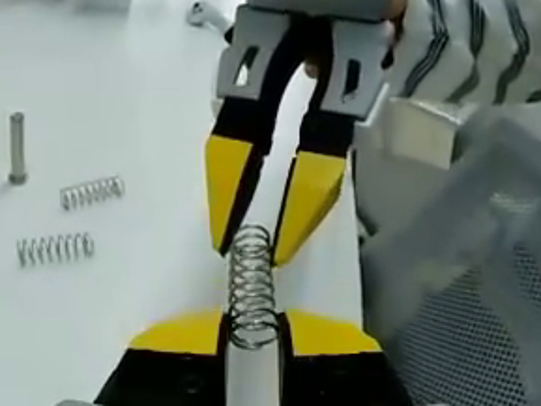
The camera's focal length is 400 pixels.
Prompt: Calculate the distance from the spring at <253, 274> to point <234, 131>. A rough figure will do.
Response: ~6 cm

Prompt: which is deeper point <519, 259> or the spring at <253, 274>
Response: point <519, 259>

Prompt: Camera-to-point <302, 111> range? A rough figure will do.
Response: ~56 cm

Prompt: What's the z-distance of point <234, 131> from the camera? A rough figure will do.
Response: ~17 cm

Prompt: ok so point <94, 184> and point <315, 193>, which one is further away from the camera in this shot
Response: point <94, 184>

